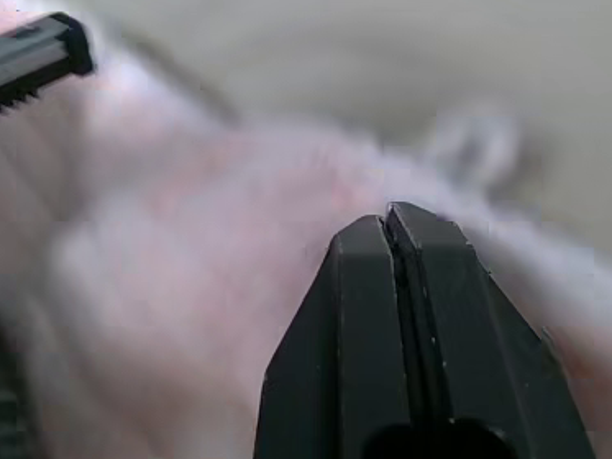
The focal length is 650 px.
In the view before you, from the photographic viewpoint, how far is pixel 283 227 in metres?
0.10

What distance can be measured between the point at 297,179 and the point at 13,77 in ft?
0.19

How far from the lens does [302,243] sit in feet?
0.32

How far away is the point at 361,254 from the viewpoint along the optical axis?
0.254ft

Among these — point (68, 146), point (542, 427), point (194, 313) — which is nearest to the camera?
point (542, 427)

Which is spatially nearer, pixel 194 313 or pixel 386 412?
pixel 386 412

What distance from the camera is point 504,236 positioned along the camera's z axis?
9.2cm

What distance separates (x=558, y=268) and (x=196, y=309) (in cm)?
5.3

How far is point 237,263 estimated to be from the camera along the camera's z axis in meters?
0.10

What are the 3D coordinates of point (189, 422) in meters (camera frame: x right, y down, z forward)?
(-0.017, 0.027, 0.094)

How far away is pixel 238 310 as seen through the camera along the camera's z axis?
0.10 m

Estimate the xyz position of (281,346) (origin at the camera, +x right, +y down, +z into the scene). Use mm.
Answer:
(-3, 12, 70)

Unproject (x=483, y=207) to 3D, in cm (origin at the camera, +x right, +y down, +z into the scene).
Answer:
(2.7, -0.3, 9.7)

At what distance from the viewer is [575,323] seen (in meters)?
0.08

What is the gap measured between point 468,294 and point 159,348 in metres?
0.05

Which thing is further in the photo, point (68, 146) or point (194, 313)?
point (68, 146)

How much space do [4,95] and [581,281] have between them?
0.336ft

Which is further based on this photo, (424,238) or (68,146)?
(68,146)

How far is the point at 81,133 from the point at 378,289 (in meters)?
0.11

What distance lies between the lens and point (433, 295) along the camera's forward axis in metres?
0.07

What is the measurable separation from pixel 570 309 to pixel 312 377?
0.119ft

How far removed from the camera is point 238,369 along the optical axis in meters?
0.09

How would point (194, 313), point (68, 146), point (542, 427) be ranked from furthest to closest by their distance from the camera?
1. point (68, 146)
2. point (194, 313)
3. point (542, 427)
